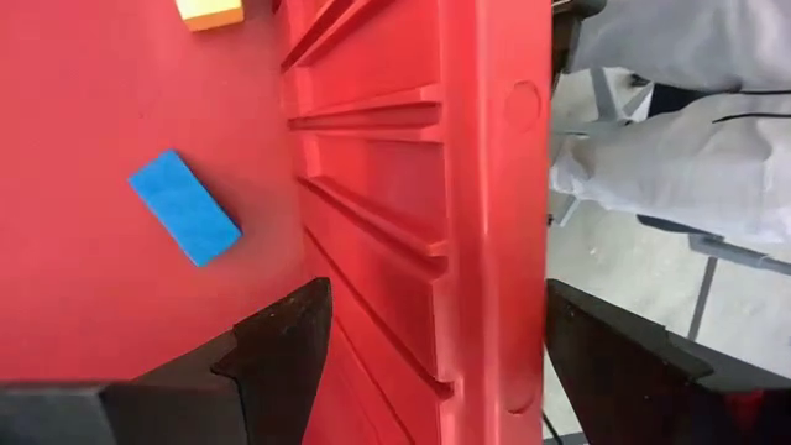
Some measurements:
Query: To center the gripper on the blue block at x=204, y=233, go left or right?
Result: Left.
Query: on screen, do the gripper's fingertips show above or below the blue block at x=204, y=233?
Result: Below.
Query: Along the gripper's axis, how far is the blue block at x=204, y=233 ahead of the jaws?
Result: 10.2 cm.
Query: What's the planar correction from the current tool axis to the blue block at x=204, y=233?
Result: 11.4 cm to the left, 2.1 cm down.
